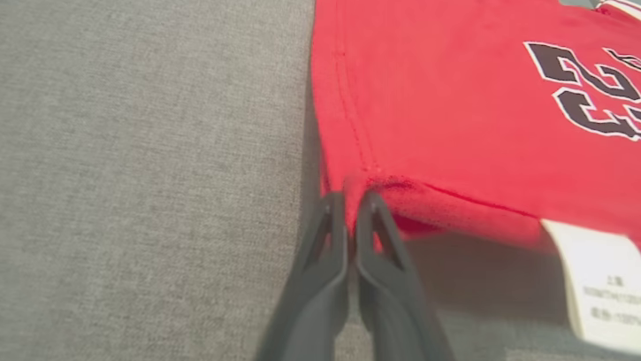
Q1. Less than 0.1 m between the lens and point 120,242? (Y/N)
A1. N

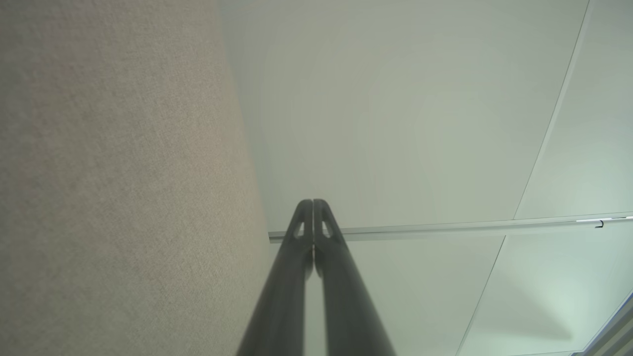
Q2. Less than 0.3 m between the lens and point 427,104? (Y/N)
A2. N

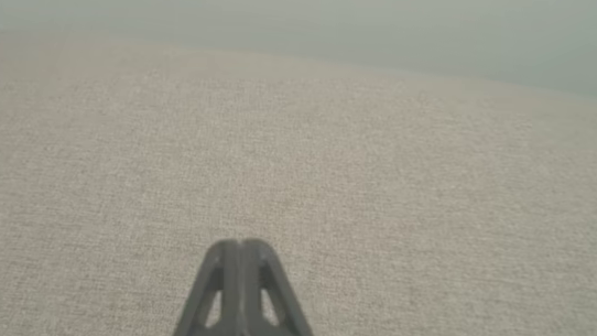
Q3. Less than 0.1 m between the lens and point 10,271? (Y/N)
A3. N

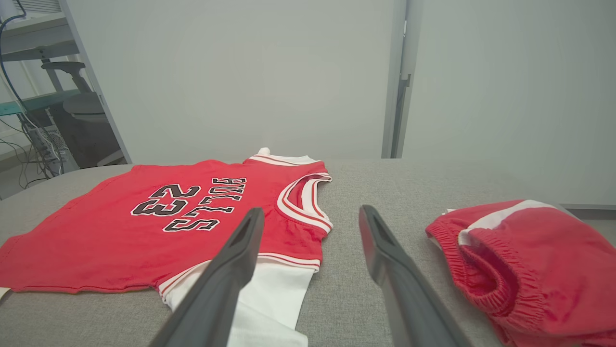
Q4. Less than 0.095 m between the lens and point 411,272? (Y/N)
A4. Y

